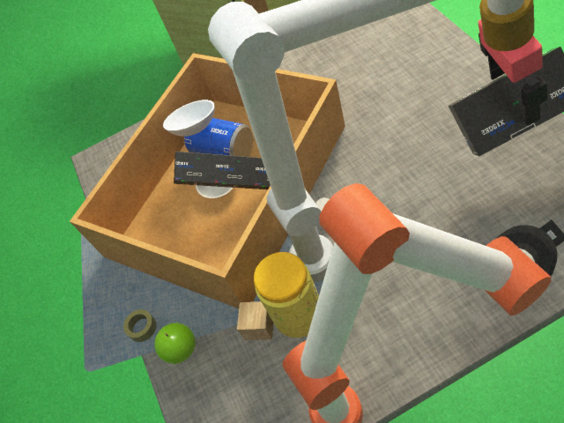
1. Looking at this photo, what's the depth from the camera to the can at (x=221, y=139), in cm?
103.5cm
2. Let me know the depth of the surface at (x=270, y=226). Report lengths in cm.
90.9cm
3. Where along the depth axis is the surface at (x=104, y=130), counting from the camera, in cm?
262.8cm
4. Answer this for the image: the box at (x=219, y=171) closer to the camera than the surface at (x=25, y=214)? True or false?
true
